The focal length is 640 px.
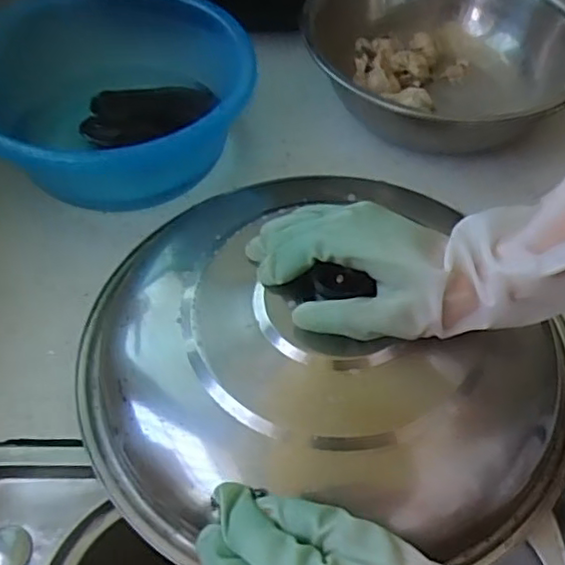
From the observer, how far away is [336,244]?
401 mm

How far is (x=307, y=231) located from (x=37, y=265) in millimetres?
251

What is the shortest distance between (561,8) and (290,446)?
50.1 centimetres

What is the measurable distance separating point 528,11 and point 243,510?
548 millimetres

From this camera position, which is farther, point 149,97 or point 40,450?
point 149,97

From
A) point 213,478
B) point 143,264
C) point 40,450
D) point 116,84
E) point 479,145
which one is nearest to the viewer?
point 213,478

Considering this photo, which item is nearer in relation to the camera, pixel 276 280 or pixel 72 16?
pixel 276 280

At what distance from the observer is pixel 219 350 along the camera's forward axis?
422 millimetres

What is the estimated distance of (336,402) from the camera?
0.39 meters

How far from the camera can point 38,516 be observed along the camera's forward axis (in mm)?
418

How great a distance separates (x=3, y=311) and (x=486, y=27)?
0.53 meters

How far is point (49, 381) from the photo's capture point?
472 mm

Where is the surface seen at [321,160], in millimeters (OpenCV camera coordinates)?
(38, -115, 611)

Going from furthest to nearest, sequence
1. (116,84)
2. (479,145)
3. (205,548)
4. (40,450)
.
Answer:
(116,84) → (479,145) → (40,450) → (205,548)

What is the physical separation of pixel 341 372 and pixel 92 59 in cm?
42.8

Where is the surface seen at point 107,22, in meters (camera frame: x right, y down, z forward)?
(-0.164, -0.245, 0.629)

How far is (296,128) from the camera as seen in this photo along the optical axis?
2.085ft

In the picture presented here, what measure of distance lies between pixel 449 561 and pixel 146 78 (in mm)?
527

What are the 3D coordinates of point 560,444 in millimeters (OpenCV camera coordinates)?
(192, 112, 425)

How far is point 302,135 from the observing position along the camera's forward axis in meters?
0.63

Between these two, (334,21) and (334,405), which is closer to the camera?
(334,405)

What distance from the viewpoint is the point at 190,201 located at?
0.58 m

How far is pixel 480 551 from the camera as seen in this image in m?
0.38
